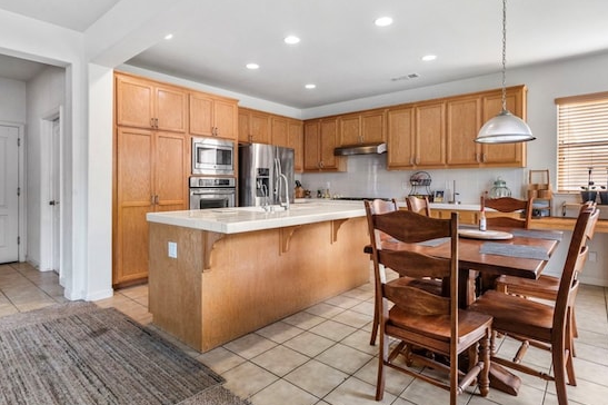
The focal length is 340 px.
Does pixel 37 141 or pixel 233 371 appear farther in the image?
pixel 37 141

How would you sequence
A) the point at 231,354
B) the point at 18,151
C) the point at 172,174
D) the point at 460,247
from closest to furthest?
the point at 460,247 < the point at 231,354 < the point at 172,174 < the point at 18,151

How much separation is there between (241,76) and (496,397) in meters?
4.45

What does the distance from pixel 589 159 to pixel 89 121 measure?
5633mm

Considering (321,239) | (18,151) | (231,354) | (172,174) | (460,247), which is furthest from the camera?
(18,151)

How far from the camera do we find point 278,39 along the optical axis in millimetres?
3471

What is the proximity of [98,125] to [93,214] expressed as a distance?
905 mm

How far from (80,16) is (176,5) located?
4.63ft

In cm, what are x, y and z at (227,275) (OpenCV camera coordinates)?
(-56, 53, 249)

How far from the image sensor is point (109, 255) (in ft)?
11.7

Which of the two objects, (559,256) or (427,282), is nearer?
(427,282)

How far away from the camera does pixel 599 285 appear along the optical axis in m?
4.02

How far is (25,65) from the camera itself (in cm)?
417

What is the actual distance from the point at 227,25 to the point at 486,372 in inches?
132

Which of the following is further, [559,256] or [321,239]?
[559,256]

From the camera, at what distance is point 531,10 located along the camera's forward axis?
9.33ft

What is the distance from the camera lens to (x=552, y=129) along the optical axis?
422 cm

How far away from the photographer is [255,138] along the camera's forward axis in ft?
18.6

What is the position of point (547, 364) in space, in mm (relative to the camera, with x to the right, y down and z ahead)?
(1581, 1048, 2240)

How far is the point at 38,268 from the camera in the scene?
4688 millimetres

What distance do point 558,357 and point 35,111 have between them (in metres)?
6.13

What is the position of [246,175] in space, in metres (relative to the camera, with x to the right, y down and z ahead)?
(-0.88, -0.42, 5.13)

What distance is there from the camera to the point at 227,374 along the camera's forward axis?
2.09 metres
